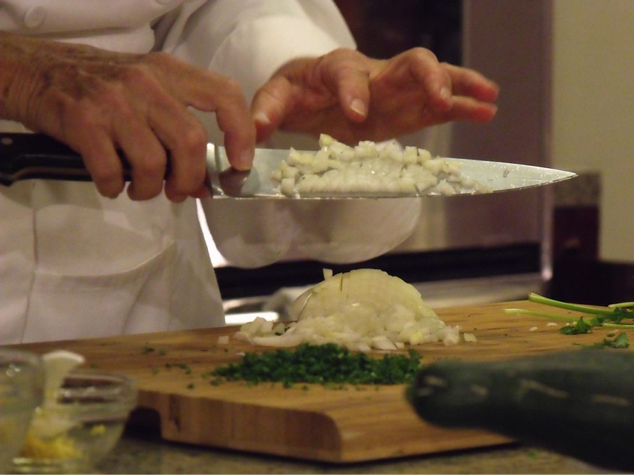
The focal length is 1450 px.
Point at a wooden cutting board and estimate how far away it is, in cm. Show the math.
Location: (316, 403)
Edges: (23, 346), (605, 337)
Size in the image = √((605 - 23)² + (346 - 337)²) = 582 px
Physical size ≈ 40.0 cm
Depth = focal length × physical size / size in the image = 1450 × 40.0 / 582 = 99.7 cm
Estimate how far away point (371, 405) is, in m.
0.987
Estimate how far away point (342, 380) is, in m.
1.050
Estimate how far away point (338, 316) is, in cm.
121.8
